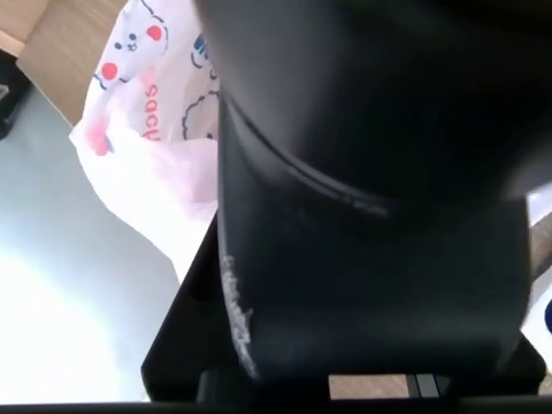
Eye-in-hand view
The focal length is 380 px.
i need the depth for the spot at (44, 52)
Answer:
Approximately 45 centimetres
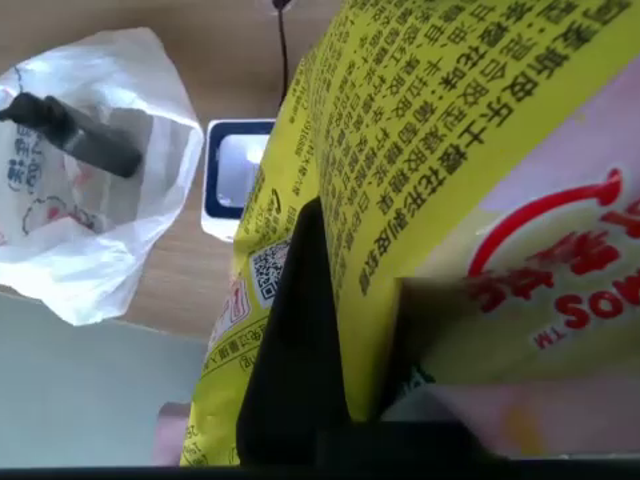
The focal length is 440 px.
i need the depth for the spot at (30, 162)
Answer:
Approximately 53 centimetres
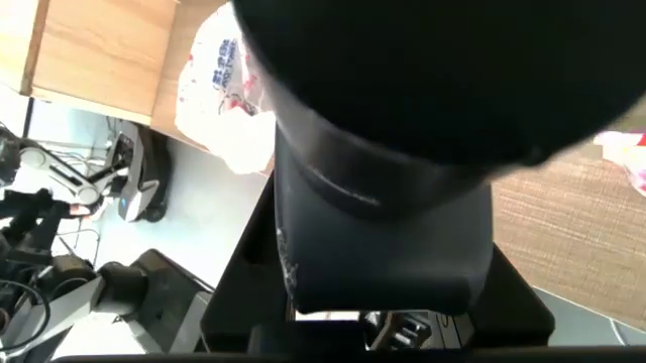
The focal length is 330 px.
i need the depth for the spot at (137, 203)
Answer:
Approximately 205 centimetres
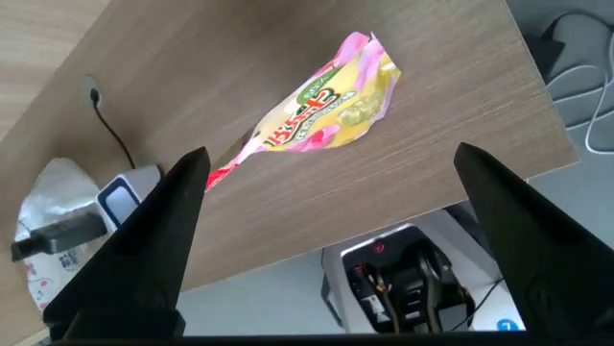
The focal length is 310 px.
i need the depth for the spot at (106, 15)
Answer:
Approximately 49 centimetres
